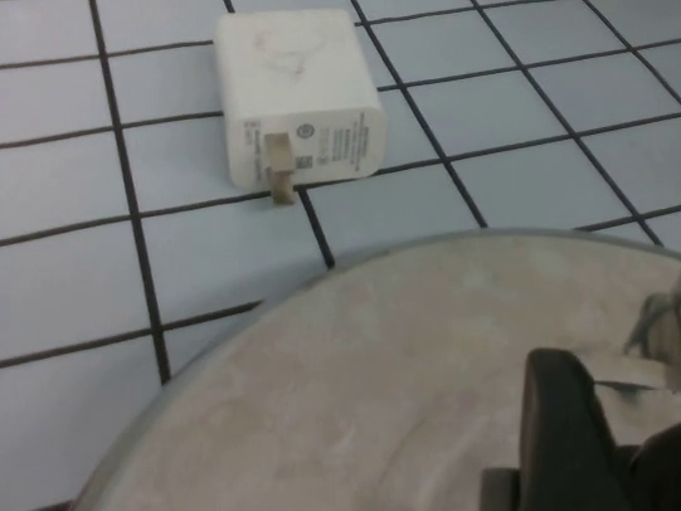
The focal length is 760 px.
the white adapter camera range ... 21.6 cm
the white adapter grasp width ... 4.5 cm
